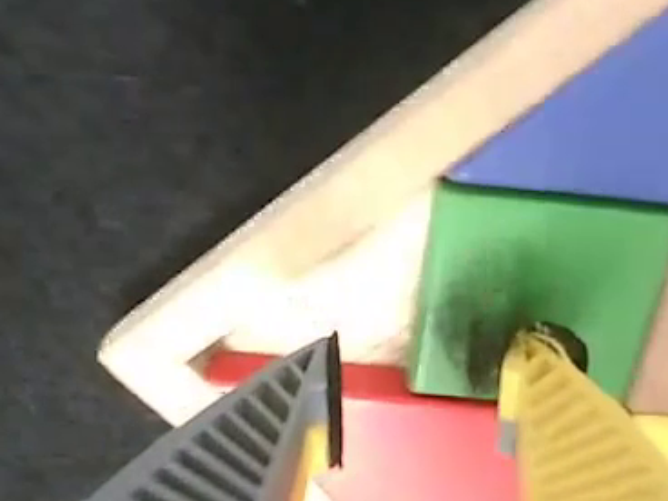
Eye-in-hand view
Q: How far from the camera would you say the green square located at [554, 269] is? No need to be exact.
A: Around 12 cm.
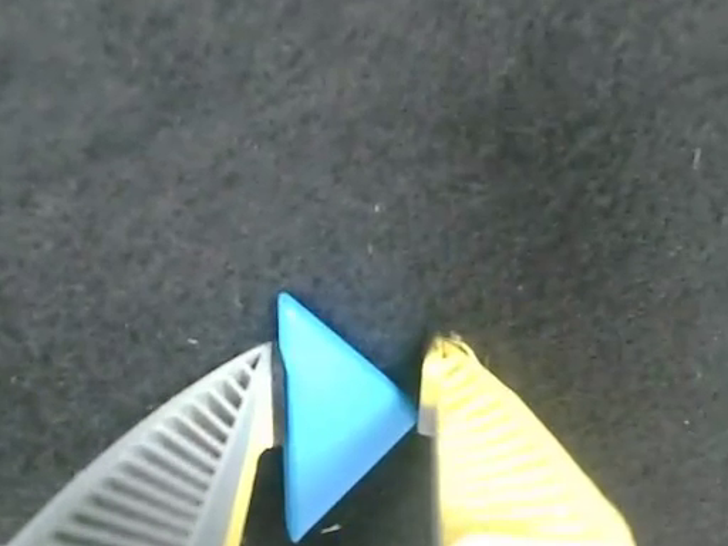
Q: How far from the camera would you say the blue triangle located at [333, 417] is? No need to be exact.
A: Around 11 cm.
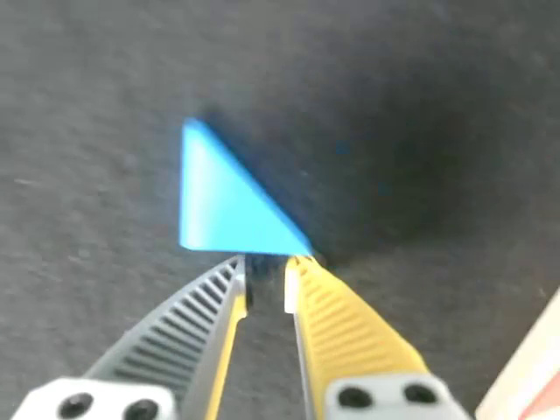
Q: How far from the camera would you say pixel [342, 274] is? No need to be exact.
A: Around 12 cm.
